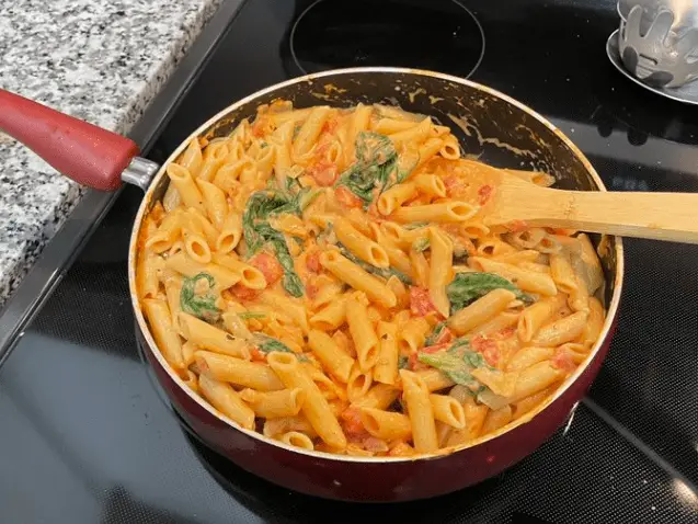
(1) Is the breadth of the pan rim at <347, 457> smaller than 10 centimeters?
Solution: no
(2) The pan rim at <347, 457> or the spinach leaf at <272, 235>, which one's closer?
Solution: pan rim
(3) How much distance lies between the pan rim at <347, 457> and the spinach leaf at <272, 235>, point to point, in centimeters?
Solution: 17.9
